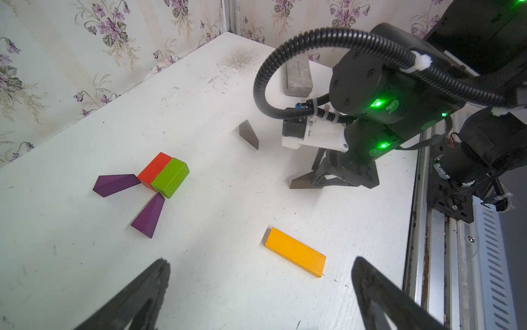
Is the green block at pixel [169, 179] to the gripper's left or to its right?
Left.
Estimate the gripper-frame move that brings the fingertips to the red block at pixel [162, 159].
18.2 centimeters to the left, 6.3 centimeters down and 24.5 centimeters forward.
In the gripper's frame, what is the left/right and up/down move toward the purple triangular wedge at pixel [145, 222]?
17.4 centimeters to the left and 11.5 centimeters down.
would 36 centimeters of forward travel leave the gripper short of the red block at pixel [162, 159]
No.
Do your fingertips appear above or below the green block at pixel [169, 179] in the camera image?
Below.
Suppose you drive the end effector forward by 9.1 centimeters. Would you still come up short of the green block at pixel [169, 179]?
Yes.
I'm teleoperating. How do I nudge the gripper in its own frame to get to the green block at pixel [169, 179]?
15.8 centimeters to the left, 8.2 centimeters down and 21.2 centimeters forward.
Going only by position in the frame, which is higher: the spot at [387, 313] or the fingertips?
The fingertips.
